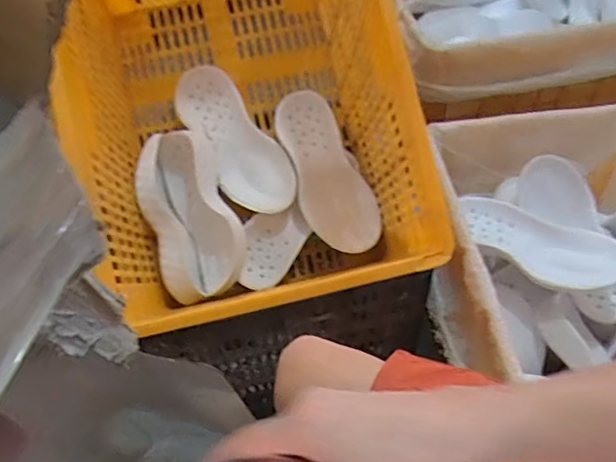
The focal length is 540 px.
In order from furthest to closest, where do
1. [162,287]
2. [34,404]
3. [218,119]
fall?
[218,119]
[162,287]
[34,404]

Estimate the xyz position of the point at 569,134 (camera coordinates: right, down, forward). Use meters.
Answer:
(0.556, -0.205, 1.143)

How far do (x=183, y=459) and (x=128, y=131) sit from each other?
2.145ft

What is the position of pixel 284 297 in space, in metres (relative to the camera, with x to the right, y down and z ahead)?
(-0.030, 0.085, 0.695)

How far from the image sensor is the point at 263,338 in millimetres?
951

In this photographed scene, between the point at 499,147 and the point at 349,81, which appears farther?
the point at 499,147

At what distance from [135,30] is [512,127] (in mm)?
811

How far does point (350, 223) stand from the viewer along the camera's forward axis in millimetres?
1039

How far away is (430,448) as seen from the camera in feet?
0.93

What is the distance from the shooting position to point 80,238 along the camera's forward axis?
0.34 m

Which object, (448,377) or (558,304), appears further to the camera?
(558,304)

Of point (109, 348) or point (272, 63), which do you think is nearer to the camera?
point (109, 348)

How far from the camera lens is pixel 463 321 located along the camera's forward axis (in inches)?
36.55

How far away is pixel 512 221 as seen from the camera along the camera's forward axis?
3.357 feet

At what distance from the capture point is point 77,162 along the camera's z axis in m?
0.72

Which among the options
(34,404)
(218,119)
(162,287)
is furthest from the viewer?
(218,119)

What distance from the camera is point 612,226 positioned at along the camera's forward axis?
105.7cm

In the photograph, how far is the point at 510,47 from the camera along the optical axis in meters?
1.25

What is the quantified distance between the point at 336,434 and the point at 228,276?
2.580 ft

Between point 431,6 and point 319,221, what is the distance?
890 millimetres

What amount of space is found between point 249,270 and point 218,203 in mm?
148

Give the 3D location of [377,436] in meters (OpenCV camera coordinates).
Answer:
(0.037, 0.109, 0.284)

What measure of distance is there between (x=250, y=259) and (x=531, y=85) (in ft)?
3.02
